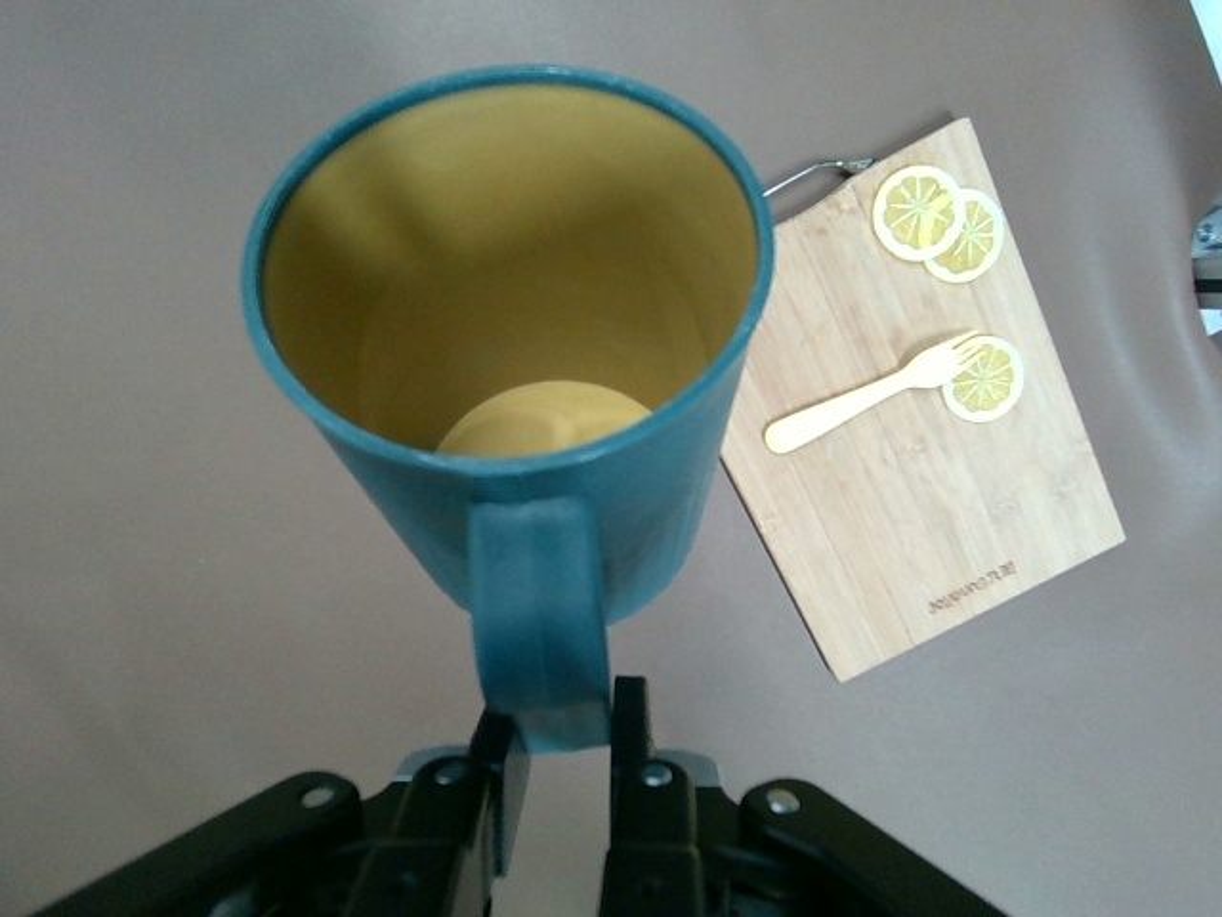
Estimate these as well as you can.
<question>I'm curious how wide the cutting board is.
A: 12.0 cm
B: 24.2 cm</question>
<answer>B</answer>
